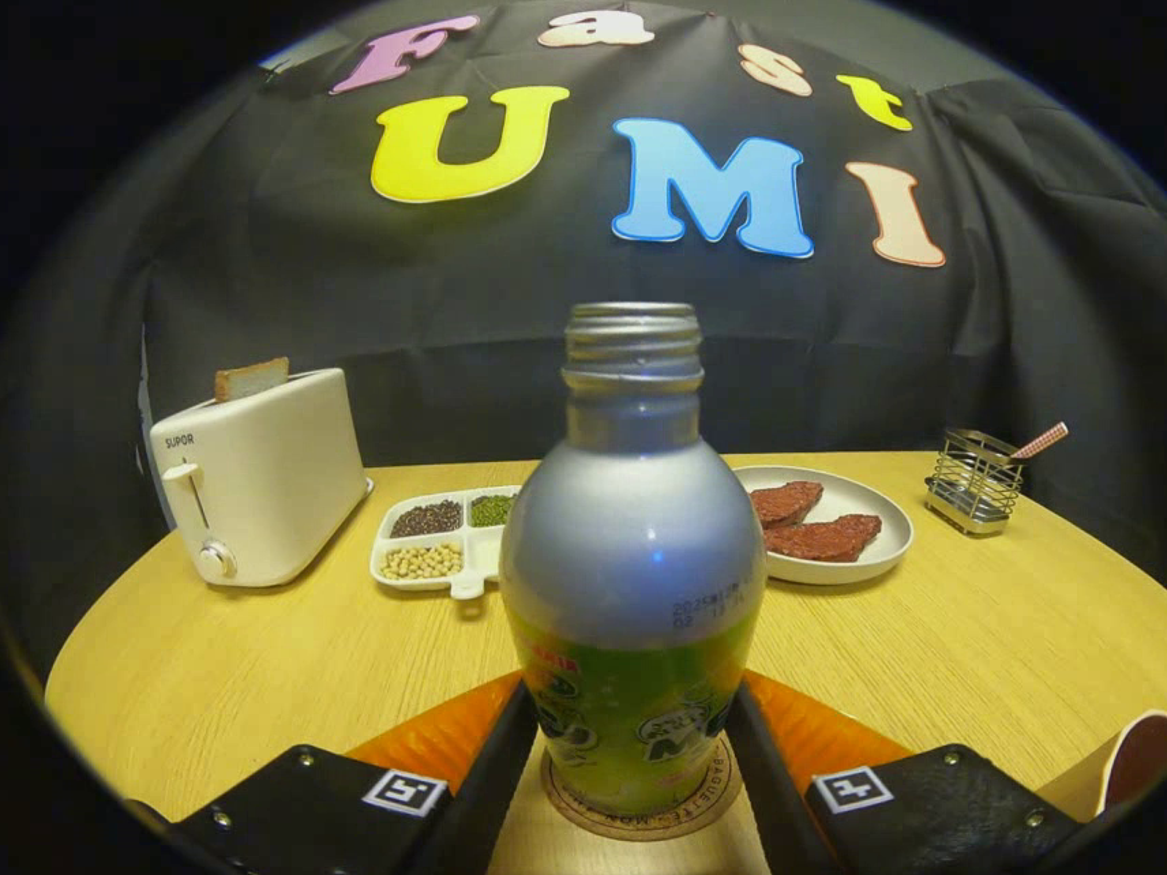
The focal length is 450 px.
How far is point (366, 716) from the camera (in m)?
0.176
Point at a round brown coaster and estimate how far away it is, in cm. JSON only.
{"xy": [603, 823], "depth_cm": 13.3}
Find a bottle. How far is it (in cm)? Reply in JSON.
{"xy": [634, 537], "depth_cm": 7.8}
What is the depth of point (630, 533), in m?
0.079
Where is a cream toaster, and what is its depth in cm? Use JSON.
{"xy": [258, 459], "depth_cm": 22.6}
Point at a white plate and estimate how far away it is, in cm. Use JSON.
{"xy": [845, 496], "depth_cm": 41.0}
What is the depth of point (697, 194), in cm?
50.4
